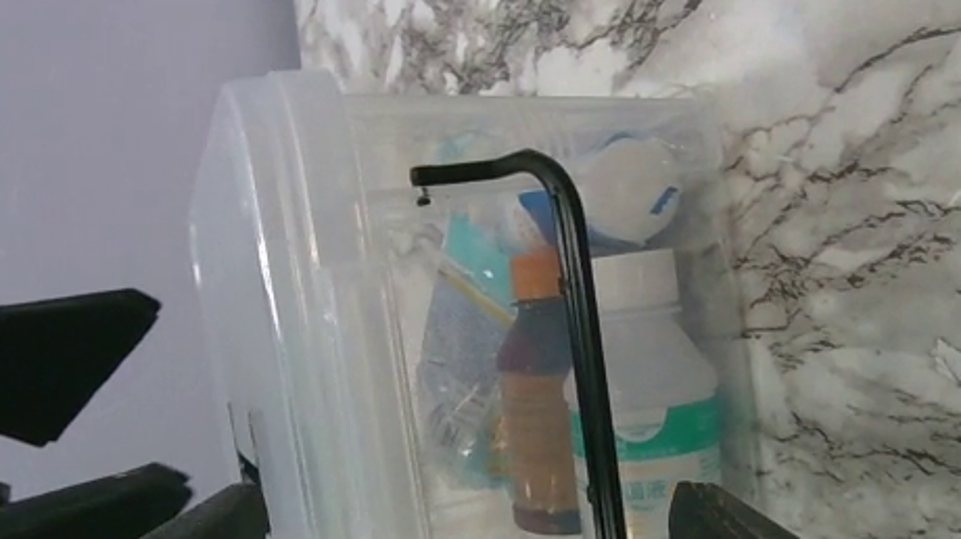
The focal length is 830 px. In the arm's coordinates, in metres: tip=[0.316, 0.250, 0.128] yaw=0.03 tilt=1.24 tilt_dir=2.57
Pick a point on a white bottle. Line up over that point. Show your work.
White bottle: pixel (661, 379)
Going straight down, the gripper lands at: (915, 413)
Offset right in the image ≈ -0.060 m
Offset up in the image ≈ -0.005 m, after correcting for the viewing angle (in raw pixels, the point is above the landing spot)
Image right, in the arm's axes = (cos(yaw), sin(yaw)) = (cos(0.03), sin(0.03)) = (1.000, 0.030)
Image up, in the arm's axes = (-sin(yaw), cos(yaw)) = (-0.030, 1.000)
Move = offset right × image right + offset up × image up = -0.060 × (1.000, 0.030) + (-0.005) × (-0.030, 1.000) = (-0.060, -0.007) m
Goal = tip + move = (0.316, 0.250) + (-0.060, -0.007) = (0.256, 0.243) m
Distance to move = √((-0.060)² + (-0.007)²) = 0.060 m
Lined up before moving (within 0.02 m)? 0.060 ≥ 0.02, so no
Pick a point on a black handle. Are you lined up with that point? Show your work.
Black handle: pixel (527, 161)
Going straight down, the gripper lands at: (915, 413)
Offset right in the image ≈ -0.044 m
Offset up in the image ≈ 0.055 m
Image right, in the arm's axes = (cos(yaw), sin(yaw)) = (cos(0.03), sin(0.03)) = (1.000, 0.030)
Image up, in the arm's axes = (-sin(yaw), cos(yaw)) = (-0.030, 1.000)
Move = offset right × image right + offset up × image up = -0.044 × (1.000, 0.030) + 0.055 × (-0.030, 1.000) = (-0.046, 0.054) m
Goal = tip + move = (0.316, 0.250) + (-0.046, 0.054) = (0.270, 0.304) m
Distance to move = √((-0.046)² + 0.054²) = 0.071 m
Lined up (within 0.02 m)? 0.071 ≥ 0.02, so no
